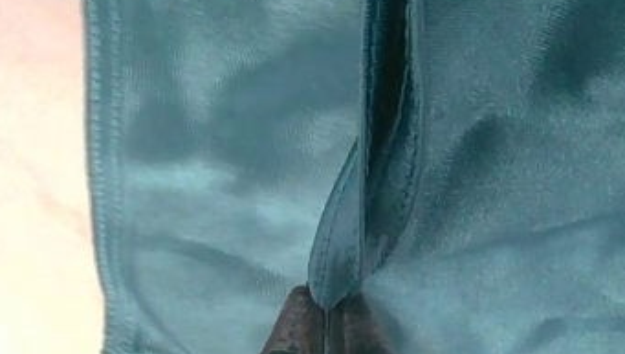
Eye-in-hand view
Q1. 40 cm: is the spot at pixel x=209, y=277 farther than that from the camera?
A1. No

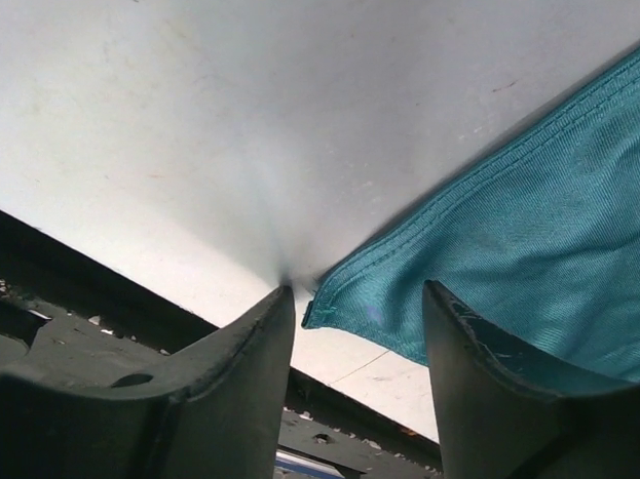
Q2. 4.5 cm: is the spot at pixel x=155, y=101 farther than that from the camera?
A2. Yes

